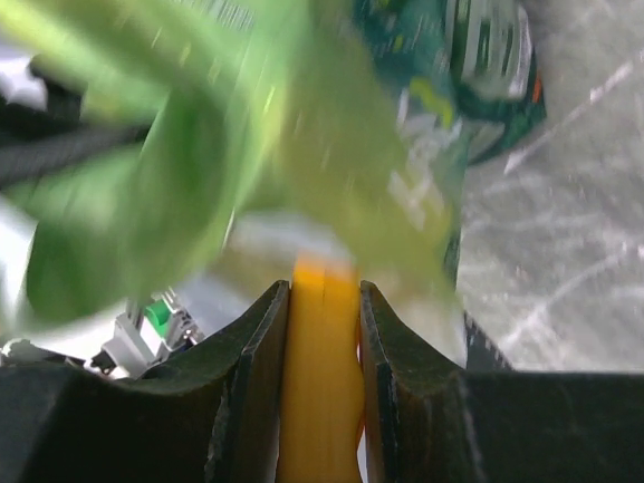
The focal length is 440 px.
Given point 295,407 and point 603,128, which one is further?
point 603,128

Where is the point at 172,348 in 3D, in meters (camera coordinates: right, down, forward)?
(-0.280, 0.200, 0.836)

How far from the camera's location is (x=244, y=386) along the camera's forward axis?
0.075 m

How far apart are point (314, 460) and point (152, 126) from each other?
9.7 centimetres

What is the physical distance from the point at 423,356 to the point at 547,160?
214 millimetres

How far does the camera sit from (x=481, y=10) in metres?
0.175

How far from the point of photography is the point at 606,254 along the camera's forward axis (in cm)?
24.9

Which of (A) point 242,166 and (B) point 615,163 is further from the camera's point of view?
(B) point 615,163

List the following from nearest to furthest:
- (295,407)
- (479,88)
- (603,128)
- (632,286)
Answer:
(295,407) < (479,88) < (603,128) < (632,286)

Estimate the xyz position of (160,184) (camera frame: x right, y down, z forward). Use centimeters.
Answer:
(-4.5, -1.6, 12.3)

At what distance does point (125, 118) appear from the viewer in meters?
0.129

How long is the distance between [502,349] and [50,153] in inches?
12.58

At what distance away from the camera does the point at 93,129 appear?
121mm

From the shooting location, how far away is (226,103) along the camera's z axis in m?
0.129

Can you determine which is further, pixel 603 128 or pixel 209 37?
pixel 603 128

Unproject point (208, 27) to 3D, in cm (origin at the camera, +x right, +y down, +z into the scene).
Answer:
(-3.2, -6.1, 12.5)

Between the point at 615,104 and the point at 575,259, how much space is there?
0.313 ft

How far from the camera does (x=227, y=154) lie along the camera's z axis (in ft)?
0.415

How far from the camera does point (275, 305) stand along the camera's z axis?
0.380ft

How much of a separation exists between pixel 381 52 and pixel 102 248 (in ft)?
0.380

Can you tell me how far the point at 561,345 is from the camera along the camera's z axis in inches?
11.65

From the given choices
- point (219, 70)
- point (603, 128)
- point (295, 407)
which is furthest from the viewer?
point (603, 128)
